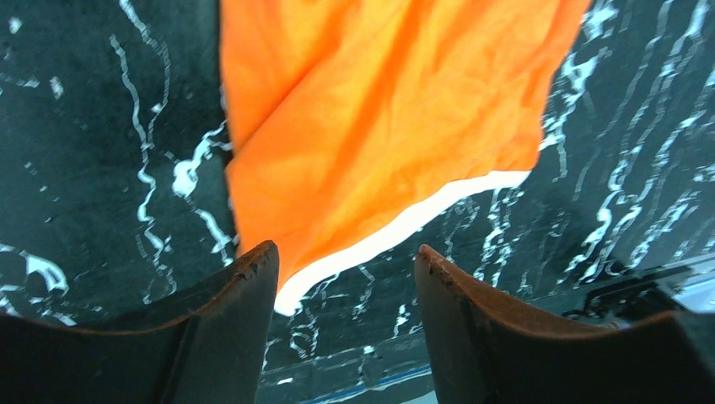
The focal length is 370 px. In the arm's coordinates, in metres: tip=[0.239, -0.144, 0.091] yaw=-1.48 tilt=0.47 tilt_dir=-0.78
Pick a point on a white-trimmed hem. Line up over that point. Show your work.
White-trimmed hem: at (458, 189)
Where the gripper would land: (305, 180)
Error right in the image ≈ 0.108 m
Error up in the image ≈ -0.032 m
Image right, in the arm's axes = (cos(yaw), sin(yaw)) = (cos(-1.48), sin(-1.48)) = (0.091, -0.996)
Image up, in the arm's axes = (-sin(yaw), cos(yaw)) = (0.996, 0.091)
Move = error right · image right + error up · image up = 0.108 · (0.091, -0.996) + (-0.032) · (0.996, 0.091) = (-0.022, -0.110) m
Target = tip + move = (0.239, -0.144) + (-0.022, -0.110) = (0.217, -0.254) m
Length of the move = √((-0.022)² + (-0.110)²) = 0.112 m
Lined up before moving (within 0.02 m)? 0.112 ≥ 0.02, so no
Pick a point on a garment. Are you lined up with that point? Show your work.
Garment: at (388, 92)
Where the gripper would land: (305, 180)
Error right in the image ≈ 0.044 m
Error up in the image ≈ 0.044 m
Image right, in the arm's axes = (cos(yaw), sin(yaw)) = (cos(-1.48), sin(-1.48)) = (0.091, -0.996)
Image up, in the arm's axes = (-sin(yaw), cos(yaw)) = (0.996, 0.091)
Move = error right · image right + error up · image up = 0.044 · (0.091, -0.996) + 0.044 · (0.996, 0.091) = (0.048, -0.040) m
Target = tip + move = (0.239, -0.144) + (0.048, -0.040) = (0.287, -0.184) m
Length of the move = √(0.048² + (-0.040)²) = 0.062 m
Lined up (within 0.02 m)? 0.062 ≥ 0.02, so no
